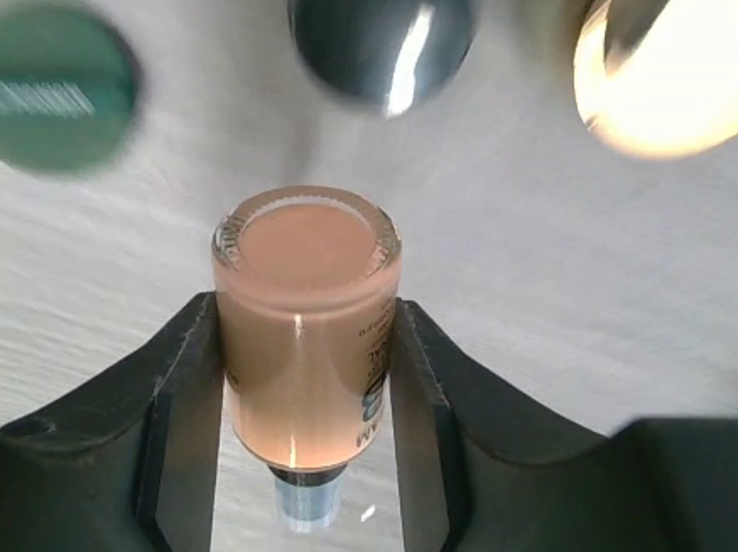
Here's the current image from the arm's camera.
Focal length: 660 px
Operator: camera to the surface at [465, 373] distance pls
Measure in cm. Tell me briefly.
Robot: The range from the camera to the surface at [465, 373] is 9.9 centimeters.
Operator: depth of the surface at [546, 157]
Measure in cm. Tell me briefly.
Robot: In camera coordinates, the surface at [546, 157] has a depth of 21.4 centimeters.
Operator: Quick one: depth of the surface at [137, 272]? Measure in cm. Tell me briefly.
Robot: The surface at [137, 272] is at a depth of 21.7 centimeters.
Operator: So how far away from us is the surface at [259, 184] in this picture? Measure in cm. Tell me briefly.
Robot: The surface at [259, 184] lies at roughly 20.6 centimeters from the camera.
